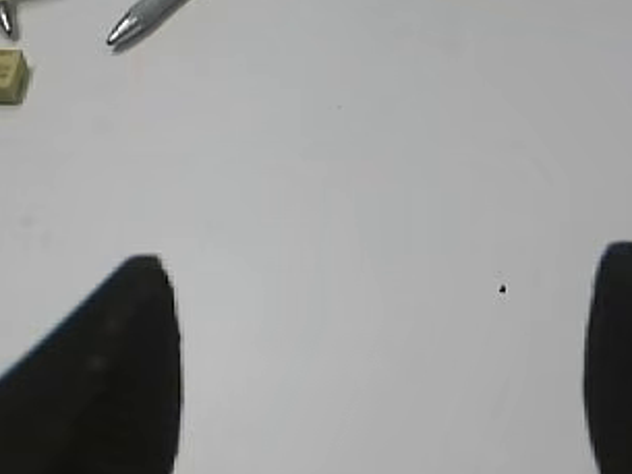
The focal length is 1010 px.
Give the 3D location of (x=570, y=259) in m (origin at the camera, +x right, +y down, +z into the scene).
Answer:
(0.096, 0.009, 0.379)

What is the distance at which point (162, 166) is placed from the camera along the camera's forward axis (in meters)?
0.410

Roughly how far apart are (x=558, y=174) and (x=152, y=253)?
16.1cm

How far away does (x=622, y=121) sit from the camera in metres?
0.412

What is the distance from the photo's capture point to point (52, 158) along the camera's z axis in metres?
0.415

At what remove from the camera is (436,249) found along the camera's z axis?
0.384m

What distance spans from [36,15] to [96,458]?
0.394m

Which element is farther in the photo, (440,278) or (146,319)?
(440,278)

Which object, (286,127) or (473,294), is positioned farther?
(286,127)

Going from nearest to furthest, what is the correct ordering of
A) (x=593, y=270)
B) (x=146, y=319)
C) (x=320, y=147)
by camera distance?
(x=146, y=319) < (x=593, y=270) < (x=320, y=147)

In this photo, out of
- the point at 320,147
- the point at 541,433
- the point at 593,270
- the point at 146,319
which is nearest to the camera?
the point at 146,319

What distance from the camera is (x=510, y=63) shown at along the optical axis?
43.1 cm

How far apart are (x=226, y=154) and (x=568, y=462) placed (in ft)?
0.575

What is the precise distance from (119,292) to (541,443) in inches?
10.33

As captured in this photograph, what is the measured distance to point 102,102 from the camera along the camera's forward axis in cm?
42.8

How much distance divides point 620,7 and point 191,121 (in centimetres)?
19.9

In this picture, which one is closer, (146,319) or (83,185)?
(146,319)

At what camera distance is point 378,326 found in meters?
0.369

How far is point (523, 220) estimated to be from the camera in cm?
38.9

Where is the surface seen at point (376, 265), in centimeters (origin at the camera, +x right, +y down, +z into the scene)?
(2.2, 1.1, 38.2)

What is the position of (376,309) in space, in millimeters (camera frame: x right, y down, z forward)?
(22, 26, 373)

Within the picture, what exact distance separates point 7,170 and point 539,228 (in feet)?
0.689

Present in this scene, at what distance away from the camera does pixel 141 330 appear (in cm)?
10.6
